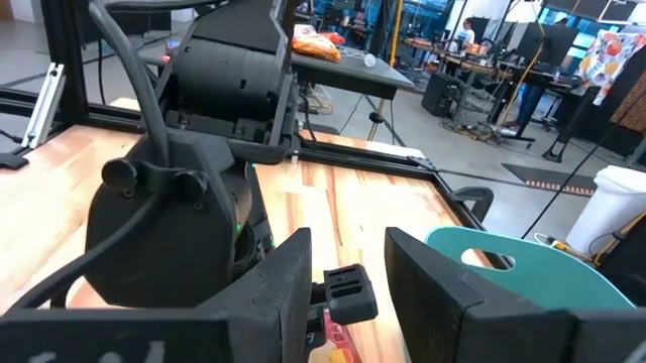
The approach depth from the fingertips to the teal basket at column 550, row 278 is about 7.4 inches.
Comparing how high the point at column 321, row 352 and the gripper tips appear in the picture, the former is lower.
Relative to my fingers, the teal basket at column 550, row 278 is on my right.
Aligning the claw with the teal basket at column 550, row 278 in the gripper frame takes 9.2 inches to the right and 6.3 inches down.
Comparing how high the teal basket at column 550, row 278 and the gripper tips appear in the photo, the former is lower.
